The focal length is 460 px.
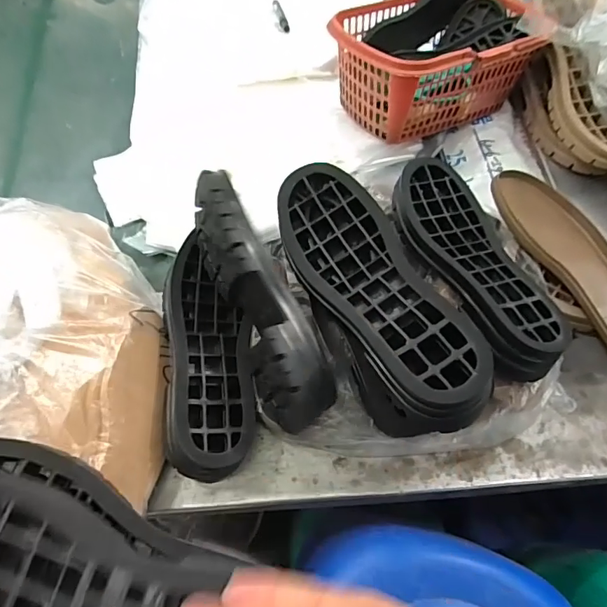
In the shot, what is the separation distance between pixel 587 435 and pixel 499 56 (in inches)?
16.59

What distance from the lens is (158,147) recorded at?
0.594 meters

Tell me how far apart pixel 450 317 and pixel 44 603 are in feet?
1.031

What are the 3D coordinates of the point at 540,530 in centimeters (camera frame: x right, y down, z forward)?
(38.7, 37.1, 74.8)

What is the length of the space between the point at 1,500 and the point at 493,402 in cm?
39.6

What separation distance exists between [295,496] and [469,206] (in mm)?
350

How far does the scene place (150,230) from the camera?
56.8 cm

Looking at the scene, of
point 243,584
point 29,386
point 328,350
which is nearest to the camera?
point 243,584

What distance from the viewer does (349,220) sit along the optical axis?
1.387 ft

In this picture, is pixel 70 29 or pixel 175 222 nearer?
pixel 175 222

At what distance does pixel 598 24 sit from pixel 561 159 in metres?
0.148

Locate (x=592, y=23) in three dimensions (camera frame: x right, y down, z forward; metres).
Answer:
(0.302, -0.293, 0.487)

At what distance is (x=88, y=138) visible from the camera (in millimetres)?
630

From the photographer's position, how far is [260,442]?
1.447 feet

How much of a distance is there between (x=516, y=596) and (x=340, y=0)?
81.3cm

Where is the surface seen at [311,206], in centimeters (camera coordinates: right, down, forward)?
(0.8, -9.1, 43.3)

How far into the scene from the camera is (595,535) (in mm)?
714

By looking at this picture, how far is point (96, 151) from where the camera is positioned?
24.56 inches

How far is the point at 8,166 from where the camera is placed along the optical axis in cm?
59.4

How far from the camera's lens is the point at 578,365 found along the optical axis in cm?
48.5

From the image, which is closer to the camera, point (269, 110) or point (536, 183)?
point (536, 183)

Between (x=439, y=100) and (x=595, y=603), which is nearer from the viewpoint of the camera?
(x=595, y=603)

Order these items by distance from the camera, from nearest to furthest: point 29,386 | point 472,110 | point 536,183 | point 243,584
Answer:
point 243,584 < point 29,386 < point 536,183 < point 472,110
